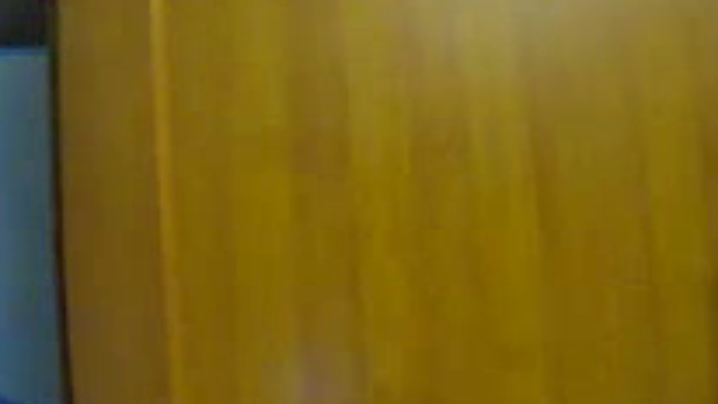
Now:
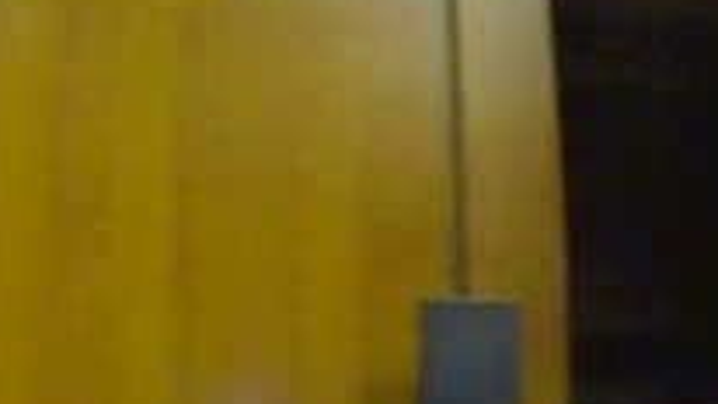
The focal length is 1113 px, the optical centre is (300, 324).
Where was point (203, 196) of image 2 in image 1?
[553, 116]
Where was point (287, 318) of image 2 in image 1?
[640, 227]
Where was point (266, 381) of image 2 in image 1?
[627, 286]
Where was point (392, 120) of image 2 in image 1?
[706, 41]
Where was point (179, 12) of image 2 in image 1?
out of view
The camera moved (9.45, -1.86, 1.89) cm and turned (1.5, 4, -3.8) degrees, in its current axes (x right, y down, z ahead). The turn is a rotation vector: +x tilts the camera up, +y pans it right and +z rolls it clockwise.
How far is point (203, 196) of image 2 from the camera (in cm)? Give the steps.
In image 1: (553, 116)
Lens distortion: too large to triangulate
Depth by eye ≈ 34.8 cm
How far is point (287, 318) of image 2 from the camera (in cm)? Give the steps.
In image 1: (640, 227)
Lens distortion: too large to triangulate
Depth by eye ≈ 34.8 cm
